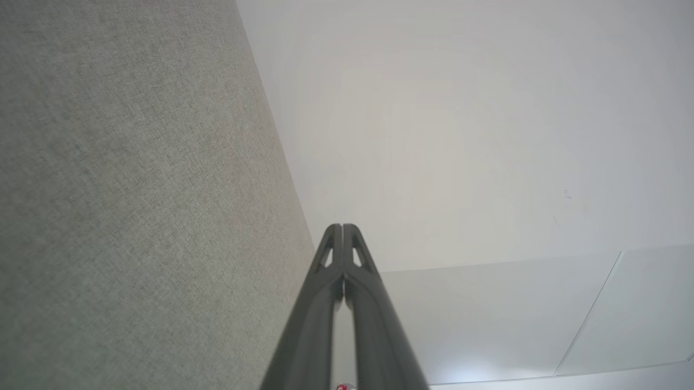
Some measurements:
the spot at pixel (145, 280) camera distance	14.8 cm.
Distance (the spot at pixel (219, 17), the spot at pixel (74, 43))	18.2 cm.
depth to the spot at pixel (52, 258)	10.7 cm.
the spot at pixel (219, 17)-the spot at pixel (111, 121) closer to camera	The spot at pixel (111, 121).
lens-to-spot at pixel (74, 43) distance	12.3 cm.
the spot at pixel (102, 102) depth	13.5 cm.
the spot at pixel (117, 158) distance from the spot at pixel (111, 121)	2.1 cm.
